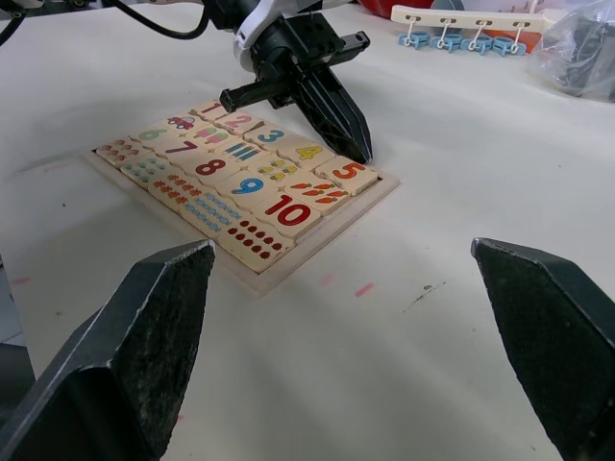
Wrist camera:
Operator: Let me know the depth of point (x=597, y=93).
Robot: 336 mm
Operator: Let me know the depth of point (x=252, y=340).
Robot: 163 mm
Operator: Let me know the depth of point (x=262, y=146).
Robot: 280 mm
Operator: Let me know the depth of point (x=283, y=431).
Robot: 135 mm
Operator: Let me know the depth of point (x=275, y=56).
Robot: 245 mm
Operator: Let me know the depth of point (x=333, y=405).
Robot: 141 mm
